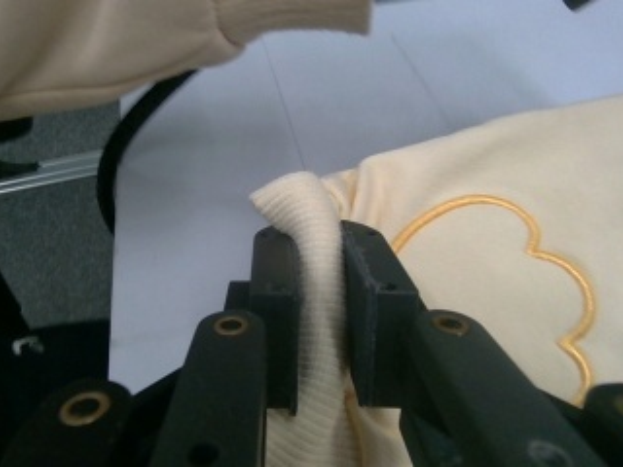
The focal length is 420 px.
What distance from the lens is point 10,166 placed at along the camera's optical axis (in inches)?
41.38

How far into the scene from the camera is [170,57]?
16.9cm

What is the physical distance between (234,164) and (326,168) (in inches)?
2.07

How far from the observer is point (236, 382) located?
5.6 centimetres

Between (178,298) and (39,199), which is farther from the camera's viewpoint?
(39,199)

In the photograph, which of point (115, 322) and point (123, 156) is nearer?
point (115, 322)

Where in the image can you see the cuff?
(306,273)

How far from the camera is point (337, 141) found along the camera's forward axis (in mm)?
253

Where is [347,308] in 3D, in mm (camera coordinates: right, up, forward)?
(7, -16, 90)

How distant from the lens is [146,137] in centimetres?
25.4

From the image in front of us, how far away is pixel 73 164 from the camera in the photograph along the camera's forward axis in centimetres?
108.2

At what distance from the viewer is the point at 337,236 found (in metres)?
0.096

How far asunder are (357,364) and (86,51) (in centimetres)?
16.2

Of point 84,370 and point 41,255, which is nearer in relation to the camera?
point 84,370

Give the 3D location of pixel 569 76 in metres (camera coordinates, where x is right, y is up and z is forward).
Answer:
(0.165, 0.101, 0.286)

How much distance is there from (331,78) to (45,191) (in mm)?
1041

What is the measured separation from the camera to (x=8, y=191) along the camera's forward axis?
41.29 inches

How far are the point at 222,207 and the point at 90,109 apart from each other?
1.226 metres
